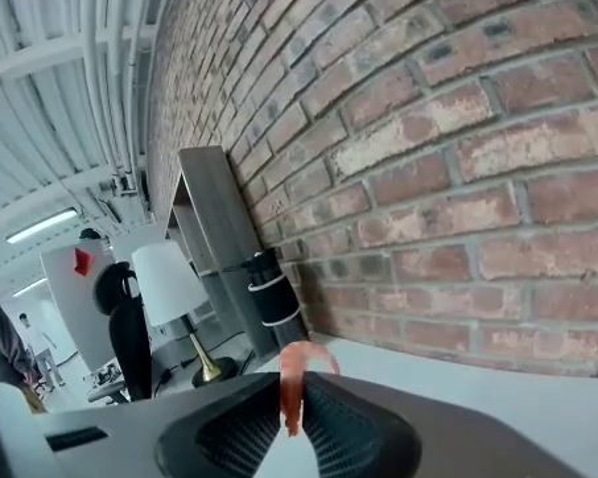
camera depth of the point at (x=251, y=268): 0.398m
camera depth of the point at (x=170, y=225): 0.849m
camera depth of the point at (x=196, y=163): 0.490m
